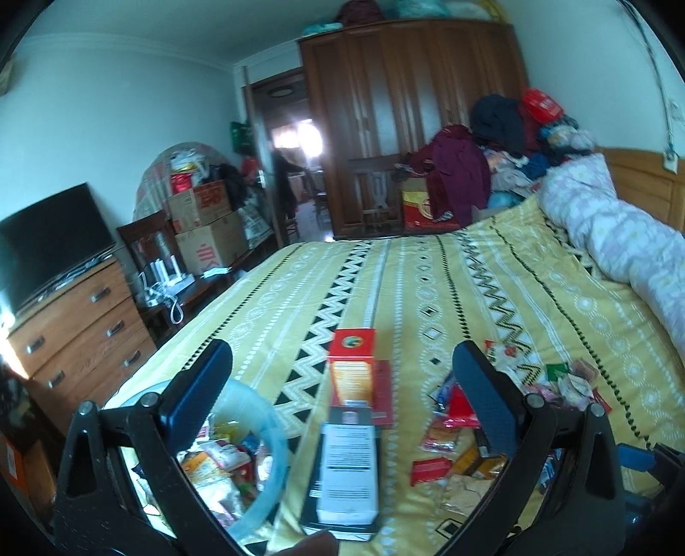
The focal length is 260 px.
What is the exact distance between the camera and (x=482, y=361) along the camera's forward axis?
88 millimetres

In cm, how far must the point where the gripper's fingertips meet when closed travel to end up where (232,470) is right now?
33.5

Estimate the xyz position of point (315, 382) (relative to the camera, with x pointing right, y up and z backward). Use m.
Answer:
(-0.050, -0.245, -0.545)

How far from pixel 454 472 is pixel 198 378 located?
415 mm

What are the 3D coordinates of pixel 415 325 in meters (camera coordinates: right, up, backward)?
(0.207, -0.143, -0.676)

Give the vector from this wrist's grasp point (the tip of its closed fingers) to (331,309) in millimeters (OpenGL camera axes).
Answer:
(-21, -81, -680)

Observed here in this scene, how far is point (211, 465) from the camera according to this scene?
0.920ft

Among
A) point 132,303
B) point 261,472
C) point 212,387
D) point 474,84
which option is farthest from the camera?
point 474,84

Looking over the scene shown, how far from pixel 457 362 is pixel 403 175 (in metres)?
1.745

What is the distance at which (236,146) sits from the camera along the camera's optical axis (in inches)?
94.54

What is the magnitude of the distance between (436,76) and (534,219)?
54.66 inches

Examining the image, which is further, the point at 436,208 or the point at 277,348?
the point at 436,208

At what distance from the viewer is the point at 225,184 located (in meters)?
1.879

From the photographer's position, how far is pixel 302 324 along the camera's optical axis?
0.754m

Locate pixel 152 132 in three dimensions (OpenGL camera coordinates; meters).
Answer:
(-1.429, 1.075, -1.432)

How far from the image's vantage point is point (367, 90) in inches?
68.37

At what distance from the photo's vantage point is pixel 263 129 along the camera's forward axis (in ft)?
7.718

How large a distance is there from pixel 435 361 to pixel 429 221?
1332 millimetres

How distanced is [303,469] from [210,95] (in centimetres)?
297.1

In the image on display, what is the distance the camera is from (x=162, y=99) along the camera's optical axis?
144.7cm

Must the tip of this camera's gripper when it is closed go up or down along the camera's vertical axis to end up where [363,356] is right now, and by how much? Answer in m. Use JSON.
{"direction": "down", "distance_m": 0.096}

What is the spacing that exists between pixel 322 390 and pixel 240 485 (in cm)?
28.5

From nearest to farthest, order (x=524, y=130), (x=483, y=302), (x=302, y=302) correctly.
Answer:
(x=483, y=302)
(x=302, y=302)
(x=524, y=130)

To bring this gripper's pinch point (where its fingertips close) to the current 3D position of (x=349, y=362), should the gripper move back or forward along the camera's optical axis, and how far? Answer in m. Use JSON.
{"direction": "forward", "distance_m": 0.271}

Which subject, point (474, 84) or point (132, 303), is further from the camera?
point (474, 84)

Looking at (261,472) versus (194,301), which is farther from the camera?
(194,301)

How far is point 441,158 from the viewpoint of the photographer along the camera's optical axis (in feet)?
4.864
